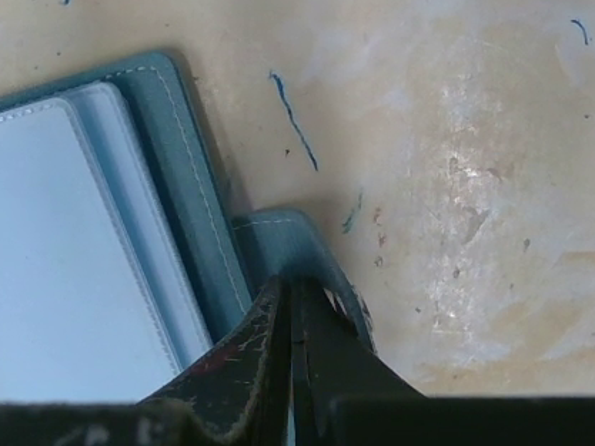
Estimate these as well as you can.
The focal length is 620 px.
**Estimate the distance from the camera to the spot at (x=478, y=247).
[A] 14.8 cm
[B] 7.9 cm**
[A]

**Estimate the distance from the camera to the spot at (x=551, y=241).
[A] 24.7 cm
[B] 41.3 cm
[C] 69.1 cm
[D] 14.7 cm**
[D]

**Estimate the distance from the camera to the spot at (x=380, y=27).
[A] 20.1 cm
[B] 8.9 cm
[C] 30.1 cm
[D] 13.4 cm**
[D]

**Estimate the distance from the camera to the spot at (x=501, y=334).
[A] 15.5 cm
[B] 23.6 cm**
[A]

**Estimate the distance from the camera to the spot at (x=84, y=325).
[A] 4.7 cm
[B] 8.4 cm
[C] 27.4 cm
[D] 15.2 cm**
[D]

